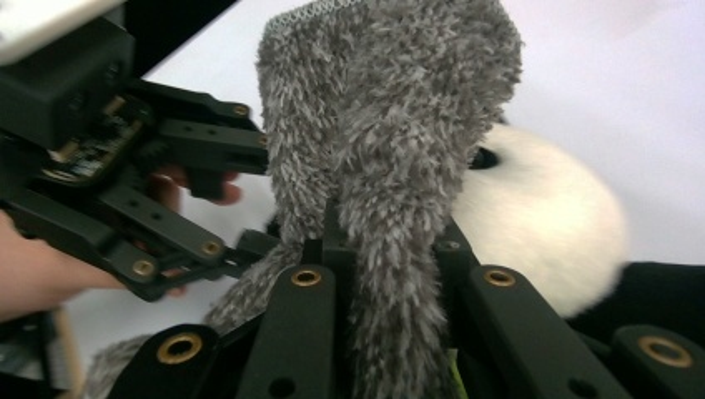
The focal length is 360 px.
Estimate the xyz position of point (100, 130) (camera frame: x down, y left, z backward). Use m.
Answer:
(-0.030, 0.111, -0.158)

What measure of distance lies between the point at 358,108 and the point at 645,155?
7.79 inches

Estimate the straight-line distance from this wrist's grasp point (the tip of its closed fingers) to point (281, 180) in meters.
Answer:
0.034

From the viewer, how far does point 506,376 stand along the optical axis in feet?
0.180

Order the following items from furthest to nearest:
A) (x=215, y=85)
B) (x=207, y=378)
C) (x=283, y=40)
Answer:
(x=215, y=85), (x=283, y=40), (x=207, y=378)

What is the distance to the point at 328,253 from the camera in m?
0.080

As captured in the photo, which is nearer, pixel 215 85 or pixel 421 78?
pixel 421 78

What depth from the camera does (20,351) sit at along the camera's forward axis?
277 millimetres

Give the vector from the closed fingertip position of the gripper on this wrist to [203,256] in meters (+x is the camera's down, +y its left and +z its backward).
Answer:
(0.017, 0.069, -0.034)

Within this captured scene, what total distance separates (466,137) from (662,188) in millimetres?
174

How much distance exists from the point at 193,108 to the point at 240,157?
3.3 centimetres

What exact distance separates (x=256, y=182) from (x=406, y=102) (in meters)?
0.208

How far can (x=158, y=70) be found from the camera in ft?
1.235

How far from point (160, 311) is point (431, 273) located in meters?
0.244

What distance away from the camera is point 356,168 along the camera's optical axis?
0.089 meters

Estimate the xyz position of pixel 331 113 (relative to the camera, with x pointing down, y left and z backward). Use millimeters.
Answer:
(-26, 6, -111)

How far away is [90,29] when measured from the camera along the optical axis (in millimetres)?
136

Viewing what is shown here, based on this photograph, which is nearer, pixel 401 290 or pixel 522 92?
pixel 401 290

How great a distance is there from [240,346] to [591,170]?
218mm

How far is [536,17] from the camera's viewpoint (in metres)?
0.265

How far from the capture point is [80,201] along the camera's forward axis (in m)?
0.153

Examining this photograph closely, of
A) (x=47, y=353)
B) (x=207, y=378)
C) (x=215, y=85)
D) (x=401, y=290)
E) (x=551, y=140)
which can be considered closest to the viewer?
(x=207, y=378)

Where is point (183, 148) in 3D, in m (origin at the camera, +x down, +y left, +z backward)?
(-0.025, 0.082, -0.176)

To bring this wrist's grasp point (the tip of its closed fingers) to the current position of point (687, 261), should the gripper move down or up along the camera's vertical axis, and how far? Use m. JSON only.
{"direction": "down", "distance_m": 0.024}

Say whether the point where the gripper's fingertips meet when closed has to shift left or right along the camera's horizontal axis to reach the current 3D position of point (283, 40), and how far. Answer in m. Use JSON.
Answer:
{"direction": "left", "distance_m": 0.031}

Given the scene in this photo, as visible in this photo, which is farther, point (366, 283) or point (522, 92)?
point (522, 92)

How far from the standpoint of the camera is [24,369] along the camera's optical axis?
269 millimetres
